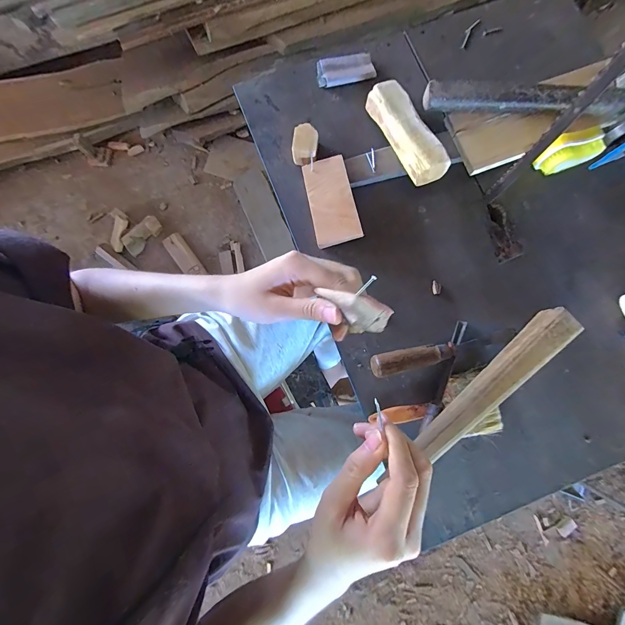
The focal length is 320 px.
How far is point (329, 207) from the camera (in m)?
0.49
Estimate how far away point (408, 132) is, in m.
0.47
